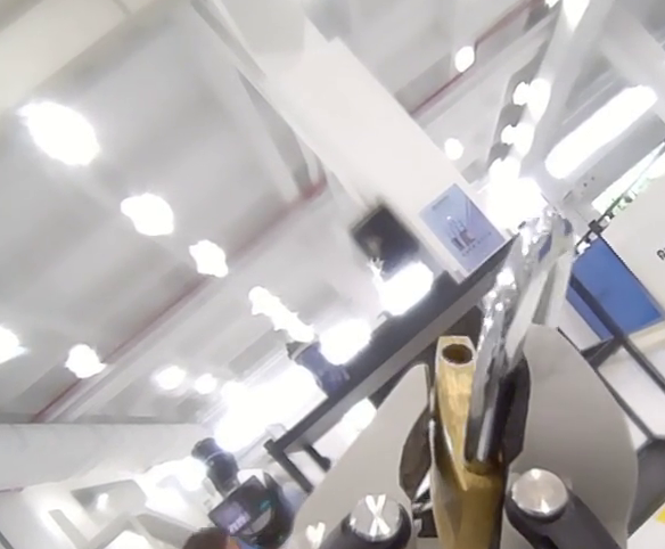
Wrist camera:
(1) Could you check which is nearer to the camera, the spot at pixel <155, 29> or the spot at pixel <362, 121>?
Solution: It looks like the spot at pixel <362, 121> is nearer.
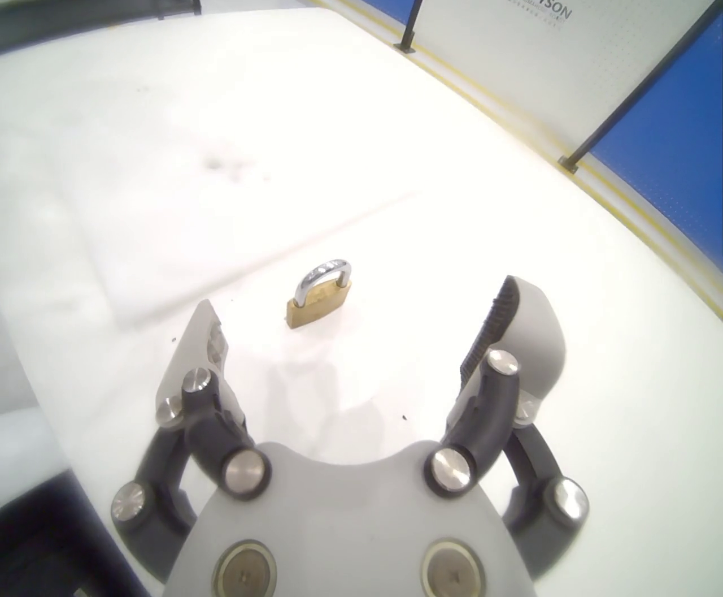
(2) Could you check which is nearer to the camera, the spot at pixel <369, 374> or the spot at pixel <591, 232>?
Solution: It looks like the spot at pixel <369, 374> is nearer.
